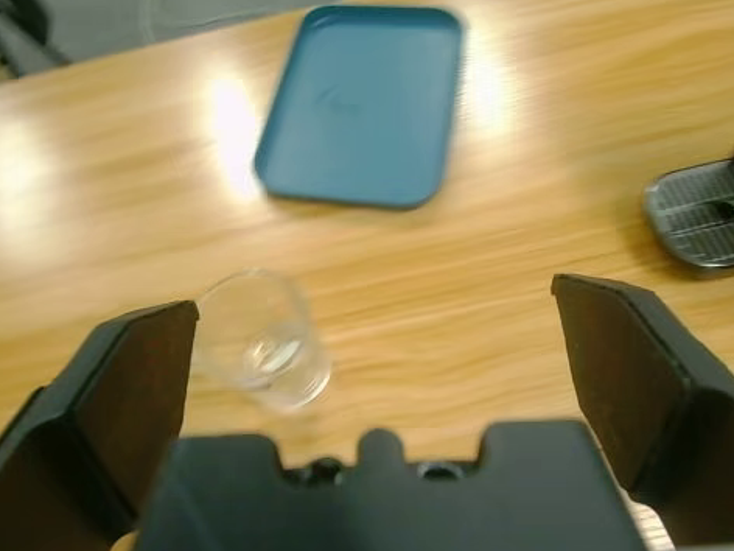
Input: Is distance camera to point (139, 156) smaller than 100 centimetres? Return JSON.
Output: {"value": true}
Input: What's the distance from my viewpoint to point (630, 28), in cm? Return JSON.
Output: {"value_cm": 46.7}
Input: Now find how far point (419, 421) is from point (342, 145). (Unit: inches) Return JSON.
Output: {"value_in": 10.1}
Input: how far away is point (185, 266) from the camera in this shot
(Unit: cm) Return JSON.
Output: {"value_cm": 39.7}
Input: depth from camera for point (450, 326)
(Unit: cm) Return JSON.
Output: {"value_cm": 34.1}
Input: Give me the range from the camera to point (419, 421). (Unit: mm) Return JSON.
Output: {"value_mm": 310}
